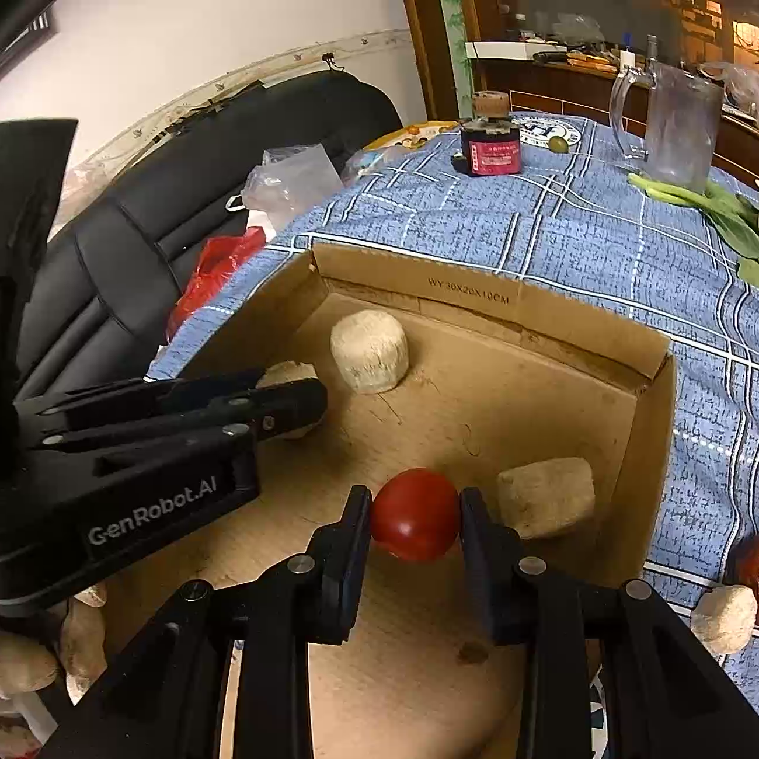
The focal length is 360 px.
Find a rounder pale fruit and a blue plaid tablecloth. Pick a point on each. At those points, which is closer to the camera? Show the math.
Rounder pale fruit: at (369, 351), depth ≈ 15.2 cm
Blue plaid tablecloth: at (592, 234), depth ≈ 20.8 cm
Comparison: 15.2 < 20.8
Closer to the camera: rounder pale fruit
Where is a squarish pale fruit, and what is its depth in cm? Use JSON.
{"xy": [547, 497], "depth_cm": 11.1}
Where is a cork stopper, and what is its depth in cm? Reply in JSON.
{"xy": [491, 104], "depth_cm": 22.6}
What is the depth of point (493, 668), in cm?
10.2
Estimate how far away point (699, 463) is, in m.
0.126
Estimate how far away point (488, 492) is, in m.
0.139
